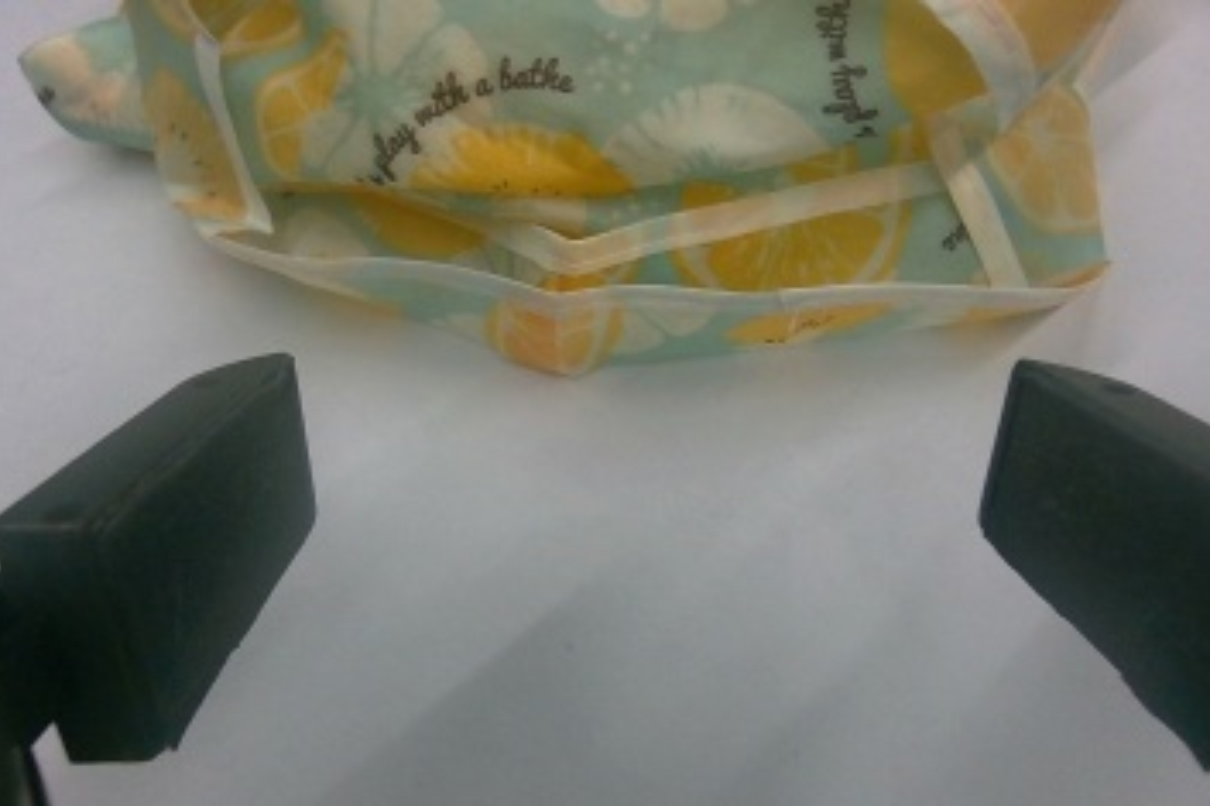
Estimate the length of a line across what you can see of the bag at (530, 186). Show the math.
Real span ≈ 21.2 cm
Edges: (166, 186), (1095, 186)
Apparent span = 1095 - 166 = 929 px
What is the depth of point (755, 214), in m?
0.147
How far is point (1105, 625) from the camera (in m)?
0.076
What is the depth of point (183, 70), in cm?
15.5
